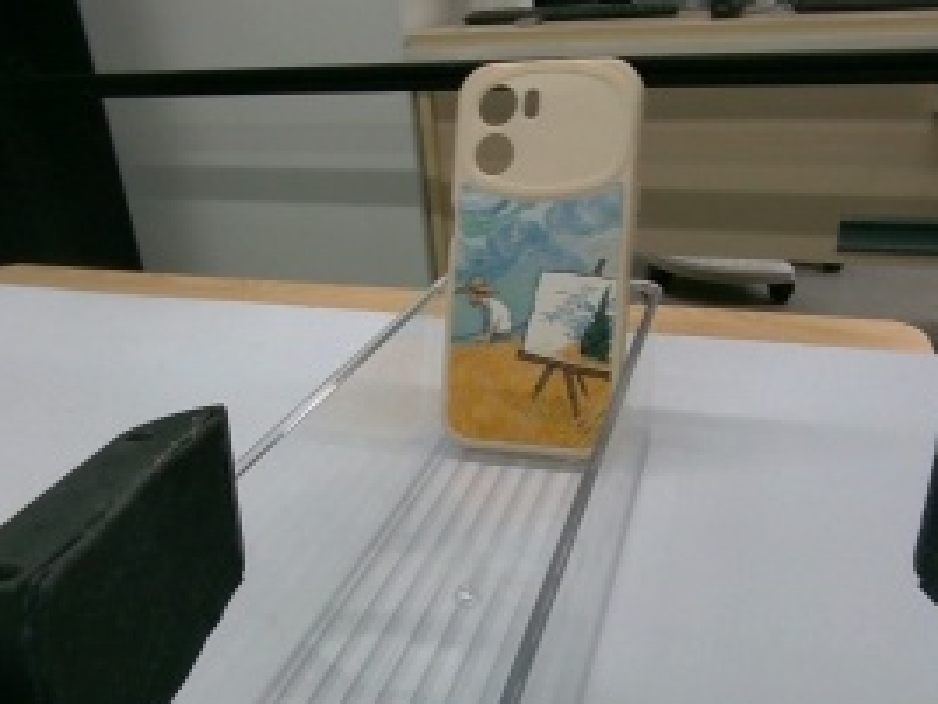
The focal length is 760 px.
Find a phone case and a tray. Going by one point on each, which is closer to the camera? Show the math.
Phone case: pixel (547, 113), depth: about 32.2 cm
Tray: pixel (383, 691), depth: about 22.7 cm
Comparison: 22.7 < 32.2
Closer to the camera: tray
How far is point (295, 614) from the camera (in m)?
0.250
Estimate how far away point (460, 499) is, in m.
0.311
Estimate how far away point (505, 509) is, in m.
0.305
